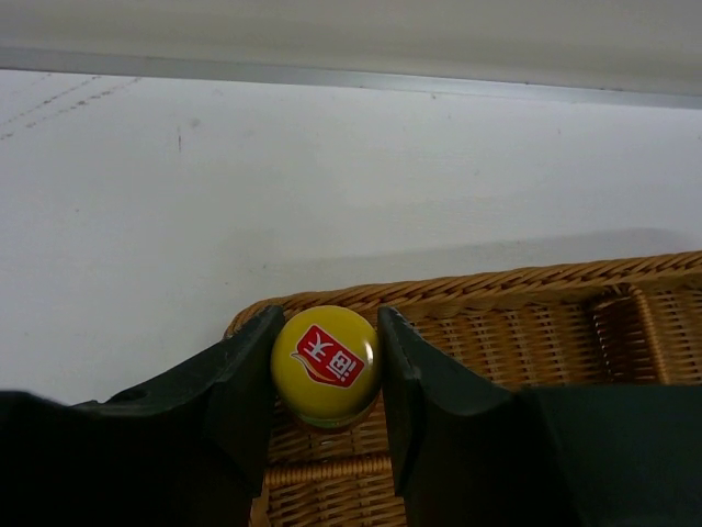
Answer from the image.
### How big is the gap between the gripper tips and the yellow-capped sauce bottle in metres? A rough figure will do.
0.03

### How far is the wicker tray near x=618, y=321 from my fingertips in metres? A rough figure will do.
0.25

